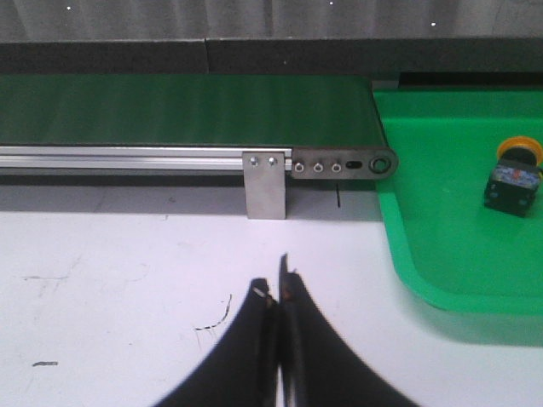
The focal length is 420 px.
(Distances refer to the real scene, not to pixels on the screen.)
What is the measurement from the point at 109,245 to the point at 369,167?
8.64 inches

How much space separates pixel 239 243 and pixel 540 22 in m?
0.44

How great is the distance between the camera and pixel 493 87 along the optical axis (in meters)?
0.49

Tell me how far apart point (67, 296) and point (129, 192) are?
125mm

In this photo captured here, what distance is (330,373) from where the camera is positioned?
70mm

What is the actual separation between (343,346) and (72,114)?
1.222 feet

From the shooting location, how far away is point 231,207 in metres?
0.38

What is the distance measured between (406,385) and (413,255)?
0.359 ft

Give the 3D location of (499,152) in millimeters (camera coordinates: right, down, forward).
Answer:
(216, -48, 401)

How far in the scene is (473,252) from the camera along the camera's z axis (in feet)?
1.09

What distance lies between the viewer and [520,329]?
0.27 metres

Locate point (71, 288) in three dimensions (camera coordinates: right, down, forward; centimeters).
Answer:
(-14.8, 6.3, 31.3)

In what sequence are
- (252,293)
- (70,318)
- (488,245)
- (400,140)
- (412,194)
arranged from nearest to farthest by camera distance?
(252,293)
(70,318)
(488,245)
(412,194)
(400,140)

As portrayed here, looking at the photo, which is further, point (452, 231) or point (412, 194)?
point (412, 194)

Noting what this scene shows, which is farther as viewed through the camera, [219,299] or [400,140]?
[400,140]

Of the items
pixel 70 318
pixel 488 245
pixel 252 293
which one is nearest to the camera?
pixel 252 293

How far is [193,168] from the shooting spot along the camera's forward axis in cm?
33.9

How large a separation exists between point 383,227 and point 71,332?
0.25 meters

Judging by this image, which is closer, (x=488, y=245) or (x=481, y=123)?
(x=488, y=245)

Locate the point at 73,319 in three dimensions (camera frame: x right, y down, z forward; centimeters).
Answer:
(-13.6, 8.0, 29.2)

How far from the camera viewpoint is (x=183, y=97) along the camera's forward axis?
0.40 meters

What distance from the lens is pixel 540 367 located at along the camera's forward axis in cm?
25.4

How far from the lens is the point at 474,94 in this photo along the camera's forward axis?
19.08 inches
